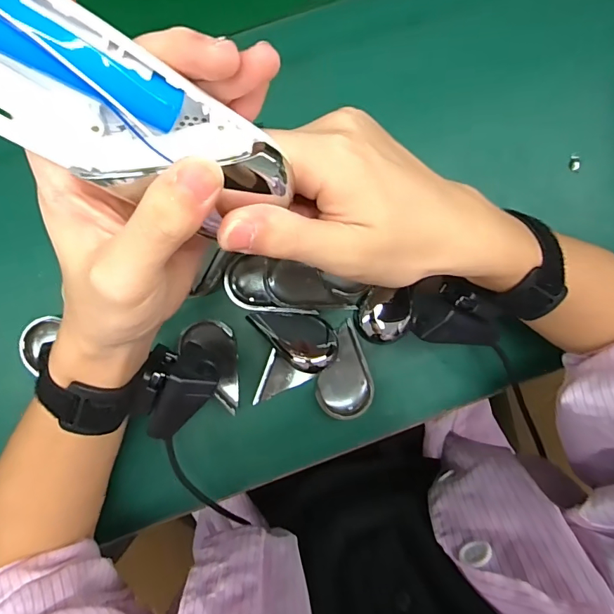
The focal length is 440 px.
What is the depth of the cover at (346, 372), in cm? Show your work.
Endpoints: (339, 329), (367, 408)
Physical size ≈ 7.6 cm
Apparent size = sqrt((367 - 339)^2 + (408 - 329)^2) = 84 px
Depth = focal length * physical size / apparent size = 440 * 7.6 / 84 = 39.8 cm
